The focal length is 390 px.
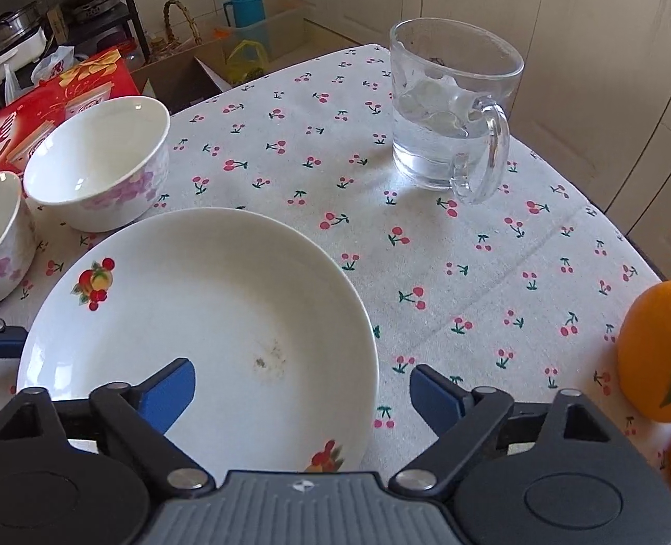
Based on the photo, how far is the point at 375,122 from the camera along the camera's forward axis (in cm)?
29.3

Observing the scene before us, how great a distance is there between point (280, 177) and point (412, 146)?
0.092 m

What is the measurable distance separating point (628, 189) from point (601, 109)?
0.681ft

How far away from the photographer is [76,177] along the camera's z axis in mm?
235

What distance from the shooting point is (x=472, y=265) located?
222 mm

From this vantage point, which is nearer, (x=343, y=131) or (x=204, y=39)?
(x=343, y=131)

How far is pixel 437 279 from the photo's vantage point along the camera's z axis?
21.7cm

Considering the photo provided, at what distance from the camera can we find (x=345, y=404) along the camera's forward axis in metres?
0.158

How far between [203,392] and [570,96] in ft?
3.239

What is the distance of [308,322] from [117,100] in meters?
0.219

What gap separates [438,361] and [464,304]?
0.038 m

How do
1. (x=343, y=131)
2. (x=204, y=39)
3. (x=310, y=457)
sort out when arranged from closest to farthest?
(x=310, y=457), (x=343, y=131), (x=204, y=39)

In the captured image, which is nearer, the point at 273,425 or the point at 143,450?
the point at 143,450

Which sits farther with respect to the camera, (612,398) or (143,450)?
(612,398)

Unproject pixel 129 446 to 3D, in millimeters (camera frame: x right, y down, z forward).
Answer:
(-40, 34, 63)

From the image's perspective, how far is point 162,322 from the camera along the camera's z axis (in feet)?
0.662

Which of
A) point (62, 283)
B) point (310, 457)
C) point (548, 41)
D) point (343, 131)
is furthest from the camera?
point (548, 41)

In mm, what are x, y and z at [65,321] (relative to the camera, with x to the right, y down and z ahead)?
(-148, 27, 174)

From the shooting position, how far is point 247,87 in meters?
0.322

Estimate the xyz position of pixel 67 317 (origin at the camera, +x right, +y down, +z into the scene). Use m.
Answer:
(-0.147, 0.025, 0.176)

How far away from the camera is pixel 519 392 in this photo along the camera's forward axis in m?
0.182

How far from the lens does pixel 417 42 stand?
20.7 cm

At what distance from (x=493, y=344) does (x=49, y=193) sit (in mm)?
292
